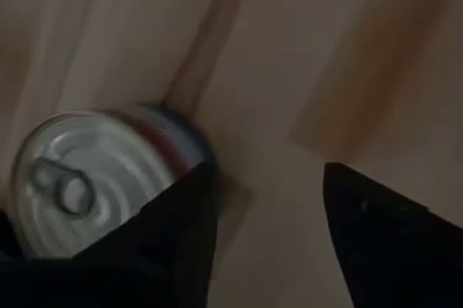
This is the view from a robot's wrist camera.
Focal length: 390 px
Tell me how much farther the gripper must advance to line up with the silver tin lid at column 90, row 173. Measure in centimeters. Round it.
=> The fingertips would draw level with the silver tin lid at column 90, row 173 after a forward move of 3 centimeters.
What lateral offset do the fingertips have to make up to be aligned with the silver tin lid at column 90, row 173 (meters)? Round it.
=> Seen from the wrist camera, the silver tin lid at column 90, row 173 is offset from the fingertips by 0.06 meters to the left.
